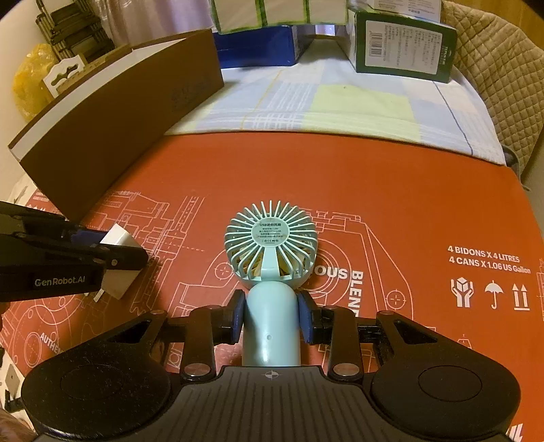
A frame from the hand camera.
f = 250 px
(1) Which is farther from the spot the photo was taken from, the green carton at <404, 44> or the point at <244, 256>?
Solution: the green carton at <404, 44>
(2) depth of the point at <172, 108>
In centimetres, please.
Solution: around 33 centimetres
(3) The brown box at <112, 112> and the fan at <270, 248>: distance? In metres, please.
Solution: around 0.27 metres
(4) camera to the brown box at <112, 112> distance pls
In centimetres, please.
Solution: around 24 centimetres
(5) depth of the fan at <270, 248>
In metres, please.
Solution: around 0.14 metres
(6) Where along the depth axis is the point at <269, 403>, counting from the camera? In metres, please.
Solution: around 0.05 metres
